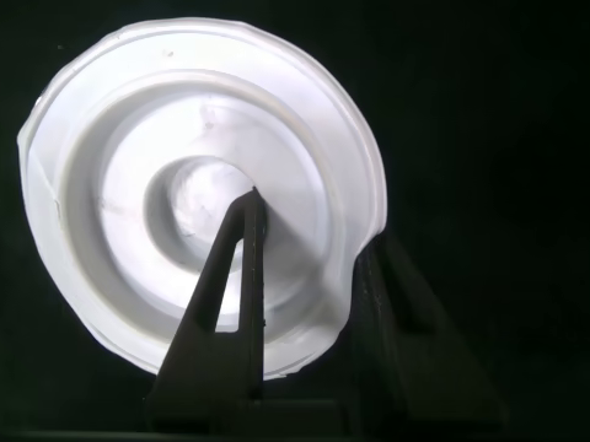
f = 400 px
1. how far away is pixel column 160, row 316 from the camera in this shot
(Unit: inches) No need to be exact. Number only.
6
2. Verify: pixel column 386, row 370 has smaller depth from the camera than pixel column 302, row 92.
yep
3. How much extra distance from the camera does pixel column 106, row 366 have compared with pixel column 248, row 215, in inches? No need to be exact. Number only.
2
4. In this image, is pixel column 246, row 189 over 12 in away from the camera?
nope
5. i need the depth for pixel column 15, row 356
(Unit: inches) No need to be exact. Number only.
7
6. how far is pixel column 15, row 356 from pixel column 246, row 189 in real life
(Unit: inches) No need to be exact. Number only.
5
